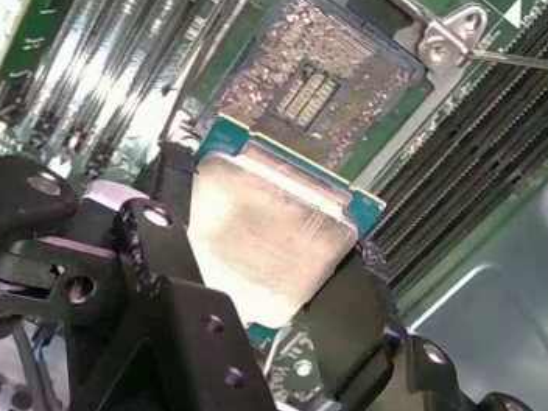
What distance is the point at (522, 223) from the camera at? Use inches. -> 9 inches
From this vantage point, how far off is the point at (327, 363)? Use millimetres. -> 138 millimetres
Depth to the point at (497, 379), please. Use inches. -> 8 inches
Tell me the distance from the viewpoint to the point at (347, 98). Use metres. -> 0.21 metres
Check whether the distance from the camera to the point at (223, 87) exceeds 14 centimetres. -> yes
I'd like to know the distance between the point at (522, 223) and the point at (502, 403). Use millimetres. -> 130 millimetres
